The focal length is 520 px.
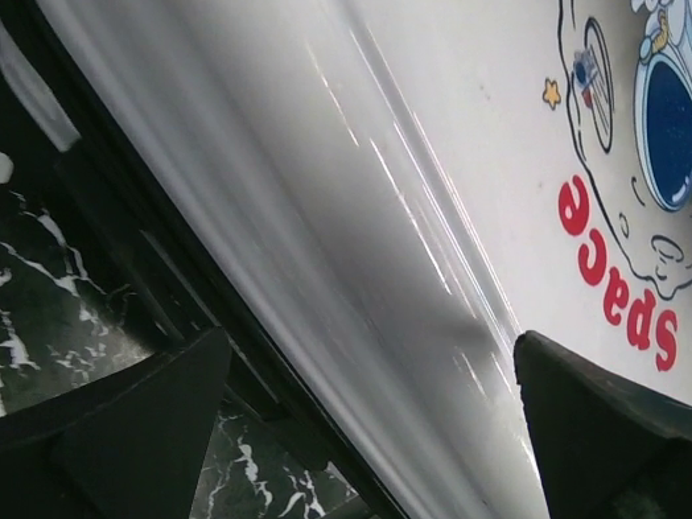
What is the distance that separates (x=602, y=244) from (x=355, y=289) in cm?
11.0

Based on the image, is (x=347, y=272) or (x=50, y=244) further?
(x=50, y=244)

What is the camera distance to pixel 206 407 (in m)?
0.134

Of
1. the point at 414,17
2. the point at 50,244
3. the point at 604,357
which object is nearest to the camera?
the point at 414,17

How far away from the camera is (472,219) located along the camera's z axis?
0.476ft

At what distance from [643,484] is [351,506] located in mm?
386

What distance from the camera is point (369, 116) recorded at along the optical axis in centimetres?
12.4

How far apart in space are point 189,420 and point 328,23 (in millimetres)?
97

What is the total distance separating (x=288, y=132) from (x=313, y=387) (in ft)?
0.229

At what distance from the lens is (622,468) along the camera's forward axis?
0.260 feet

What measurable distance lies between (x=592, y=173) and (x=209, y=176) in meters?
0.135

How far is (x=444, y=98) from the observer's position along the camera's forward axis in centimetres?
13.7

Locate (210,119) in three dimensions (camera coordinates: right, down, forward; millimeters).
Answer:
(-31, -32, 120)

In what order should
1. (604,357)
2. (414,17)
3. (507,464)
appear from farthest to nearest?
(604,357) → (507,464) → (414,17)

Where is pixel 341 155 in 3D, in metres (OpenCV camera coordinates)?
(-0.001, -0.025, 0.124)

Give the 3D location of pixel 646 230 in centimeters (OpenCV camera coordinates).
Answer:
(12.9, -1.3, 21.3)

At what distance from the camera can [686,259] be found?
0.243 m

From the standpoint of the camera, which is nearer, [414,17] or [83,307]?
[414,17]

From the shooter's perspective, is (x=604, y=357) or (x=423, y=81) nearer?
(x=423, y=81)

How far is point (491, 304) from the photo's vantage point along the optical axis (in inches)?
5.89

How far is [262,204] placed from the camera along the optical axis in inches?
5.00

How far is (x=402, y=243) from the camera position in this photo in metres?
0.134
